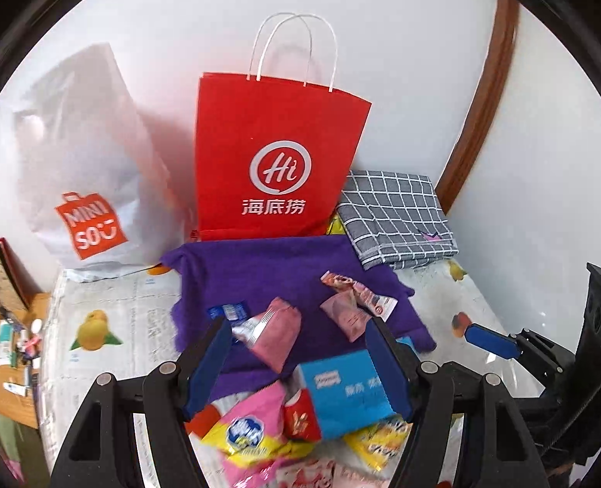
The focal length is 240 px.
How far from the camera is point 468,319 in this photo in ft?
1.280

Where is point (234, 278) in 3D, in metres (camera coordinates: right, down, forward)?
(-0.099, 0.051, 0.345)

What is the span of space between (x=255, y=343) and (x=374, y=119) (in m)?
0.478

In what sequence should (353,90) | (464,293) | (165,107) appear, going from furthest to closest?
(464,293) → (353,90) → (165,107)

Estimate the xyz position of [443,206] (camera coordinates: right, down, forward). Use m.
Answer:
(0.471, -0.130, 0.676)

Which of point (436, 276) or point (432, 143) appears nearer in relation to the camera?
point (436, 276)

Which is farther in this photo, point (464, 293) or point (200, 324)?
point (464, 293)

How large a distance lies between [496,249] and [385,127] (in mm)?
476

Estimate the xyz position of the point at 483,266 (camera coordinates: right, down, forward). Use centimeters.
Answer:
(56.4, 5.8, 57.2)

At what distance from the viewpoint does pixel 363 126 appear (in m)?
0.303

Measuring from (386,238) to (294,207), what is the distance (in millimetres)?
181

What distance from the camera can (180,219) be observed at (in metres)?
0.334

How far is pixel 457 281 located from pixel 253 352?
0.491m

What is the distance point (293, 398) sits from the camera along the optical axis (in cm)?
19.4

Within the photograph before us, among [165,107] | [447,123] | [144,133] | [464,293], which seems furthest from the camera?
[447,123]

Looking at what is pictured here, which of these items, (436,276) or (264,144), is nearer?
(264,144)

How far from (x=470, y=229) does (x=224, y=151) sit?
0.716m

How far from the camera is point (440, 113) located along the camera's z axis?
47.6cm

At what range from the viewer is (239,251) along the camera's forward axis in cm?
36.1

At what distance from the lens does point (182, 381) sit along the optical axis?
6.2cm

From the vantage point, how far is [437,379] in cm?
6.0

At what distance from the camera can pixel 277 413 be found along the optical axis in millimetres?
175

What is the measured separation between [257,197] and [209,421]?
29.9cm
